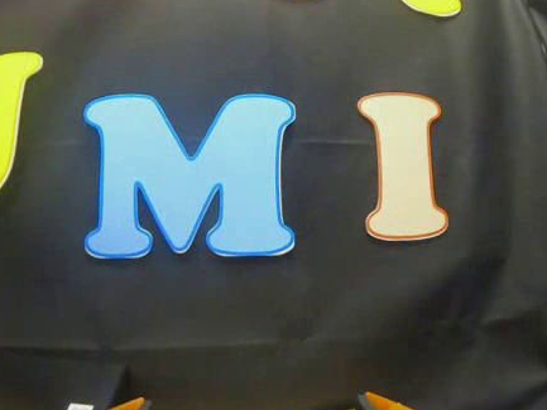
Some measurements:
From the viewpoint of this photo, the spot at pixel (x=114, y=186) is 60.5 cm away.
Measured from the camera, the spot at pixel (x=177, y=313) is 62.7 cm away.
In the real scene, the spot at pixel (x=177, y=313) and the spot at pixel (x=219, y=38) are separated by 53.9 cm, point to point.
The spot at pixel (x=421, y=34) has a depth from the camera of 74.9 cm.
The picture puts the spot at pixel (x=224, y=199) at a depth of 64.5 cm.
The spot at pixel (x=383, y=369) is at a depth of 70.1 cm.
